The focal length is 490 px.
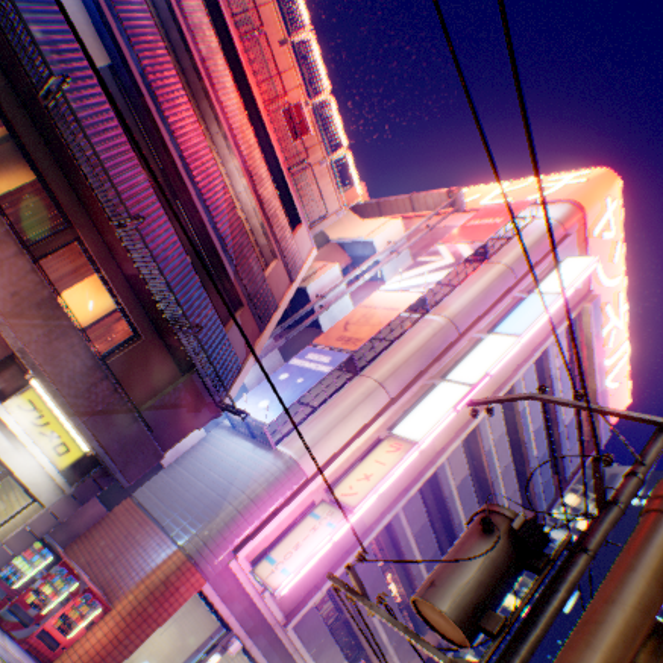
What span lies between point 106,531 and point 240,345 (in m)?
8.26

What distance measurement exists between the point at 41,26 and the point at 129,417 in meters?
8.00

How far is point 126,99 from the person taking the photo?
43.4 feet

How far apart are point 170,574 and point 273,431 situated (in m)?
5.98

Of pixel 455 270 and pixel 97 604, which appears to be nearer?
pixel 97 604

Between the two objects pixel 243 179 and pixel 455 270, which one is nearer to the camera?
pixel 243 179

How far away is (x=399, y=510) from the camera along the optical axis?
19201 mm

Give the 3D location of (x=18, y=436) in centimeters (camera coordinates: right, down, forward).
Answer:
(-693, 231, 989)

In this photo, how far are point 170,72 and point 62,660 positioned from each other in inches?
636

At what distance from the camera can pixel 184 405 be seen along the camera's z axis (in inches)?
465

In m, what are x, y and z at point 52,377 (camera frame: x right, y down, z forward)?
(-5.86, 0.96, 9.58)

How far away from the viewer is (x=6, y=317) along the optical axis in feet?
29.4

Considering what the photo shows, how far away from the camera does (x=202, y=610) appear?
2215 centimetres

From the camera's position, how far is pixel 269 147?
20.2 metres

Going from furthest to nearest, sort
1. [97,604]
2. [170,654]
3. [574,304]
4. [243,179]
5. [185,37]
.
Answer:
1. [574,304]
2. [170,654]
3. [243,179]
4. [185,37]
5. [97,604]

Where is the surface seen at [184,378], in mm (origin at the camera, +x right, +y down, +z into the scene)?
(-3745, 1213, 11890)

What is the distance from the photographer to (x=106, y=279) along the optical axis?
11.6 meters

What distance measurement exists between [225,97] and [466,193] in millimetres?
20882

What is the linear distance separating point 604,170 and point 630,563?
102ft

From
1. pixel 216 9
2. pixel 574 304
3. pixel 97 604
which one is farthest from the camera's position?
pixel 574 304

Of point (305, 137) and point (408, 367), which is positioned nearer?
point (408, 367)

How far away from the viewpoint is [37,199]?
1069 centimetres

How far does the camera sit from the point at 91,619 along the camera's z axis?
11.9 metres
